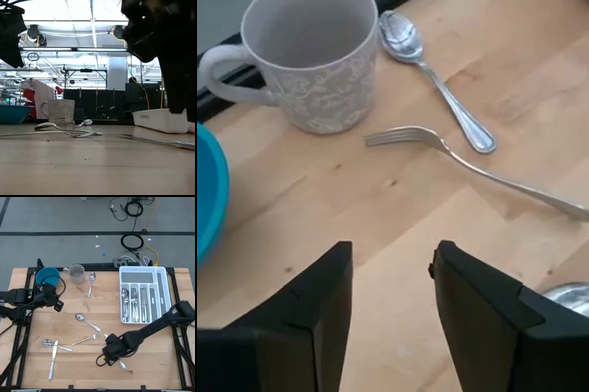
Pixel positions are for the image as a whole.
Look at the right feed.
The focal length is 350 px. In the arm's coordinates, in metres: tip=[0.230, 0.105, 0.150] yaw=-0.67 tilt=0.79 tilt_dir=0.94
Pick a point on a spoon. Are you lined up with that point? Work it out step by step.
Spoon: pixel (436, 75)
Spot straight below the gripper: (386, 321)
Offset right in the picture ≈ 0.053 m
Offset up in the picture ≈ 0.223 m
Picture right, in the arm's axes = (cos(yaw), sin(yaw)) = (cos(-0.67), sin(-0.67)) = (0.784, -0.621)
Picture up, in the arm's axes = (-sin(yaw), cos(yaw)) = (0.621, 0.784)
Move = offset right × picture right + offset up × picture up = 0.053 × (0.784, -0.621) + 0.223 × (0.621, 0.784) = (0.180, 0.142) m
Target = tip + move = (0.230, 0.105) + (0.180, 0.142) = (0.410, 0.247) m
Length of the move = √(0.180² + 0.142²) = 0.229 m
Lined up (within 0.02 m)? 0.229 ≥ 0.02, so no
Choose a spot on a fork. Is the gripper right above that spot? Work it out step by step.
Fork: pixel (480, 169)
Spot straight below the gripper: (386, 321)
Offset right in the picture ≈ 0.082 m
Offset up in the picture ≈ 0.121 m
Picture right, in the arm's axes = (cos(yaw), sin(yaw)) = (cos(-0.67), sin(-0.67)) = (0.784, -0.621)
Picture up, in the arm's axes = (-sin(yaw), cos(yaw)) = (0.621, 0.784)
Move = offset right × picture right + offset up × picture up = 0.082 × (0.784, -0.621) + 0.121 × (0.621, 0.784) = (0.139, 0.044) m
Target = tip + move = (0.230, 0.105) + (0.139, 0.044) = (0.369, 0.149) m
Length of the move = √(0.139² + 0.044²) = 0.146 m
Lined up (within 0.02 m)? 0.146 ≥ 0.02, so no
